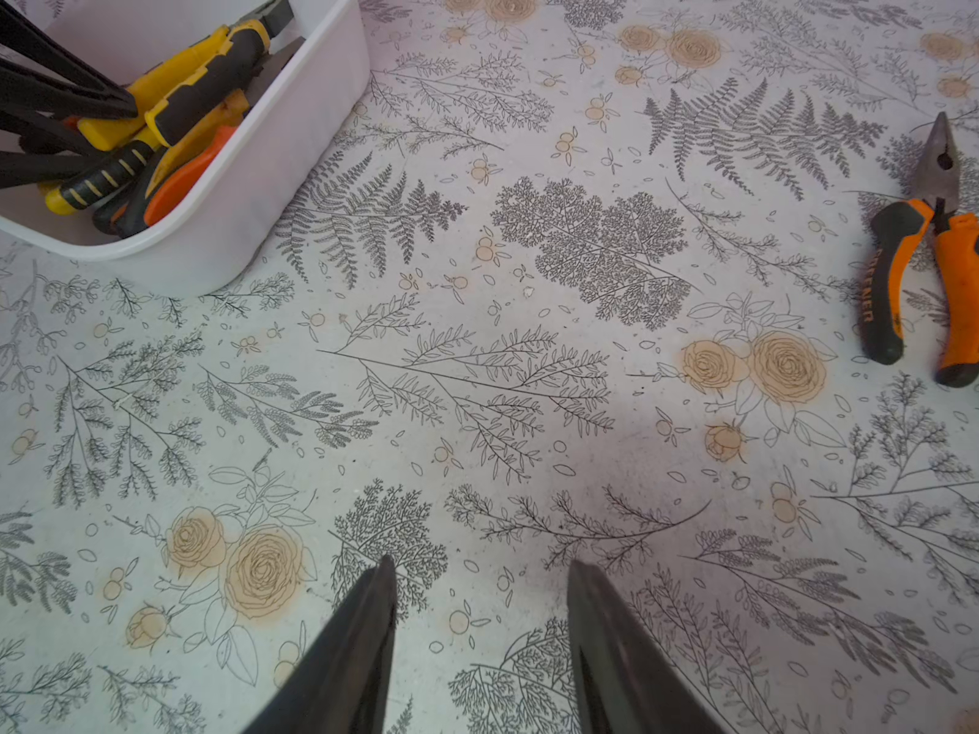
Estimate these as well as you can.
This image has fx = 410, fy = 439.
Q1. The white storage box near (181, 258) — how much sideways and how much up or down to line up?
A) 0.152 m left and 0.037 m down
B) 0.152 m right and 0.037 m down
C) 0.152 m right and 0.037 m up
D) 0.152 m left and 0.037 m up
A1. D) 0.152 m left and 0.037 m up

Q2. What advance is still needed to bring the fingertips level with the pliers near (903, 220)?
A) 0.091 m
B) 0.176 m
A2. B) 0.176 m

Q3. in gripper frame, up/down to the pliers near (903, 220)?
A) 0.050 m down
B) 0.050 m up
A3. B) 0.050 m up

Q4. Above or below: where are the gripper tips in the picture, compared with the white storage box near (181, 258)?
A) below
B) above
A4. A) below

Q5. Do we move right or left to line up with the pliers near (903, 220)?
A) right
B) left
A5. A) right

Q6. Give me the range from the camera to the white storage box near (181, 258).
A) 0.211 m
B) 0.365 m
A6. A) 0.211 m

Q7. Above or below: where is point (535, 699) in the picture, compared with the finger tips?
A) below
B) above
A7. A) below

